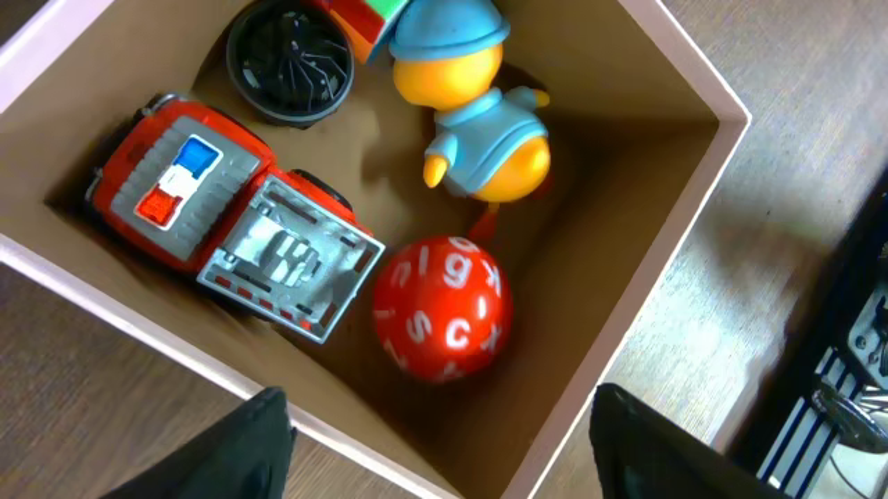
The along-axis distance from the fingertips to the ball at [441, 293] works out to 9.5 cm.
